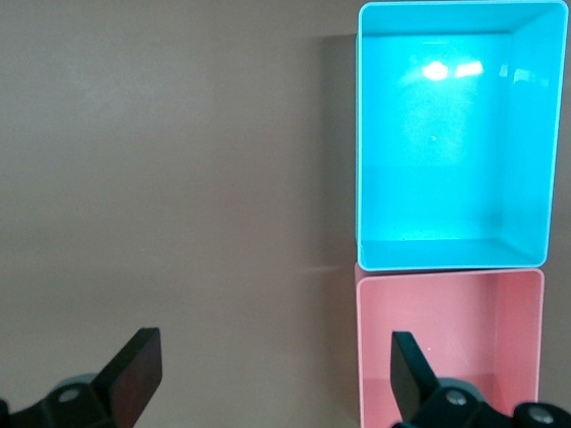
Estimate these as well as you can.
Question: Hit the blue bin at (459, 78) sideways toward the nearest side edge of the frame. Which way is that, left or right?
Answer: right

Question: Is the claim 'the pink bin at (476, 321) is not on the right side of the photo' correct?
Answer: no

